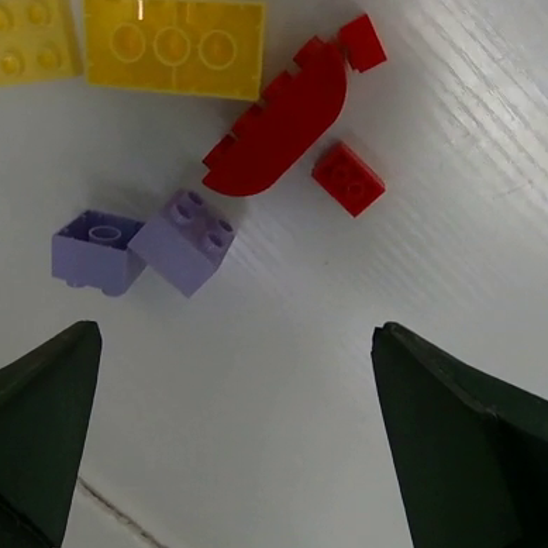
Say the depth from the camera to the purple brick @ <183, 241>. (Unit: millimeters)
205 millimeters, roughly.
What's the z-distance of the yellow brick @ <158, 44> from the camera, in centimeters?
Approximately 19 centimeters.
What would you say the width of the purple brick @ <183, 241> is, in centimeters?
I'd say 3 centimeters.
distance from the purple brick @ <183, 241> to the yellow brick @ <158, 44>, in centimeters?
They're about 7 centimeters apart.
